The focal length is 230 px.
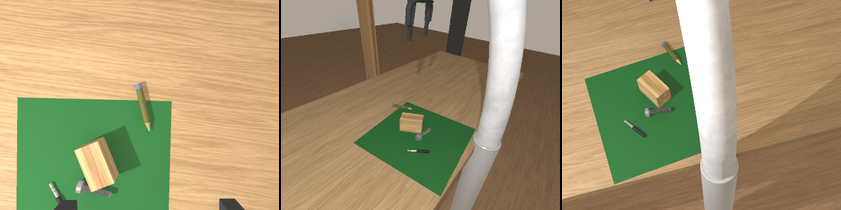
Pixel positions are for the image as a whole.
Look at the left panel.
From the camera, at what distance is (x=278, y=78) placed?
16.32 inches

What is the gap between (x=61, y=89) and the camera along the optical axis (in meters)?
0.44

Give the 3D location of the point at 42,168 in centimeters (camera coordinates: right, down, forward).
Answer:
(-18.8, 12.3, 44.4)

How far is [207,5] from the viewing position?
419 mm

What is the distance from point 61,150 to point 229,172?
324mm

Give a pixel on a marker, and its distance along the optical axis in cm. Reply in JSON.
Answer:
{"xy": [142, 105], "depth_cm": 41.7}

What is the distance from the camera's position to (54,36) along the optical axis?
1.436ft

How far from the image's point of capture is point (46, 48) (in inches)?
17.28

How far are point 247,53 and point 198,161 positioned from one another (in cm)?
22.2

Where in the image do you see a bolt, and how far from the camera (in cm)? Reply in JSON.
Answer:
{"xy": [85, 188], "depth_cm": 42.5}

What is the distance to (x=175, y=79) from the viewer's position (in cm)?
42.6

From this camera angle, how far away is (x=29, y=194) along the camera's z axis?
0.45 m

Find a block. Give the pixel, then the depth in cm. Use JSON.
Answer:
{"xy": [97, 164], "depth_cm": 38.6}

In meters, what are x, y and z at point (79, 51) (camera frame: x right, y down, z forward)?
(-0.115, -0.101, 0.435)

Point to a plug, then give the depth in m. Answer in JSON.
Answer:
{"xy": [55, 193], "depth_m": 0.436}

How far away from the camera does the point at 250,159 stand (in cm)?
42.1
